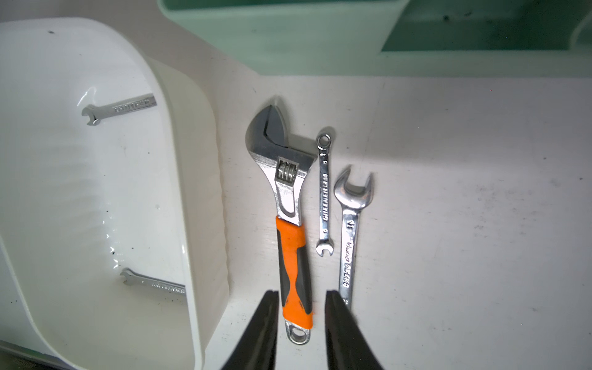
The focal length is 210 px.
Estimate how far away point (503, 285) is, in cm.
16.0
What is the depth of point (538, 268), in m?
0.153
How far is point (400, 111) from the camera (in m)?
0.144
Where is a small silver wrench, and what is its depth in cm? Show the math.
Pixel: (323, 139)
Edges: (324, 132), (324, 250)
Span in the image = 250 − 132 = 118 px
Physical span ≈ 9.2 cm
Depth = focal length × physical span ÷ span in the image = 210 × 9.2 ÷ 118 = 16.4 cm
